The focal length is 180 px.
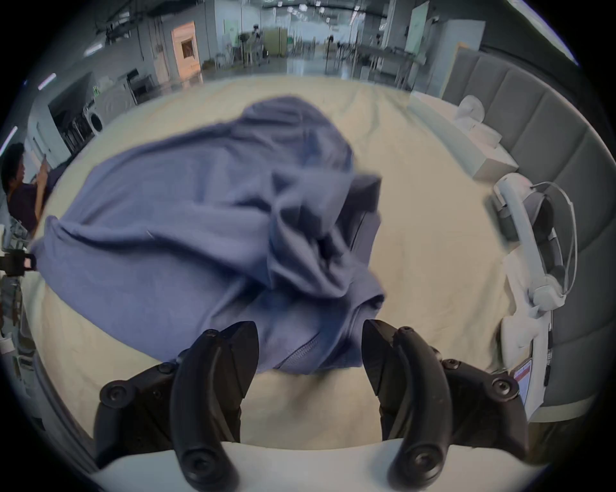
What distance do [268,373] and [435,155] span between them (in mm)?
397

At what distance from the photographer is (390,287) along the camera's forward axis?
14.3 centimetres

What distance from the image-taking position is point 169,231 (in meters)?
0.179

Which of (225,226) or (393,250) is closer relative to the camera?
(393,250)

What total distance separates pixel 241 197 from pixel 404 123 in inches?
14.81

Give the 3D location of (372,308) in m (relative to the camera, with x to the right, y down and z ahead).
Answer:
(0.061, 0.059, 0.160)

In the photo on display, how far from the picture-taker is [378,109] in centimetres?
33.7

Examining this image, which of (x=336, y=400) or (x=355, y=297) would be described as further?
(x=355, y=297)

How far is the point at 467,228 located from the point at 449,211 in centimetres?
3.6

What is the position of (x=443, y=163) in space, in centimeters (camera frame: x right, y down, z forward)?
(24.4, -14.8, 24.6)

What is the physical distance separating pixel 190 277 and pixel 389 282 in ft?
0.567

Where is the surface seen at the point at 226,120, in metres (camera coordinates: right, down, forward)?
(-0.158, -0.242, 0.276)

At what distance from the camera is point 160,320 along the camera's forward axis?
0.117 metres

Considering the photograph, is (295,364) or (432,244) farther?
(432,244)

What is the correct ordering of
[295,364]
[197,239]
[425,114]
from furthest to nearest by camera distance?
1. [425,114]
2. [197,239]
3. [295,364]

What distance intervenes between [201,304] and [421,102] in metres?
0.572

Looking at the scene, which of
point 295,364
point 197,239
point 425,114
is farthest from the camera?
point 425,114

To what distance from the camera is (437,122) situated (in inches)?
10.99

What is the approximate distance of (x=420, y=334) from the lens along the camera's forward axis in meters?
0.123

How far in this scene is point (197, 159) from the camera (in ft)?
0.705

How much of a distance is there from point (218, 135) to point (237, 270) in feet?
0.725

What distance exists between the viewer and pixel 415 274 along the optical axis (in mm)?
149

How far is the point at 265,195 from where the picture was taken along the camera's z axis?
0.221 m
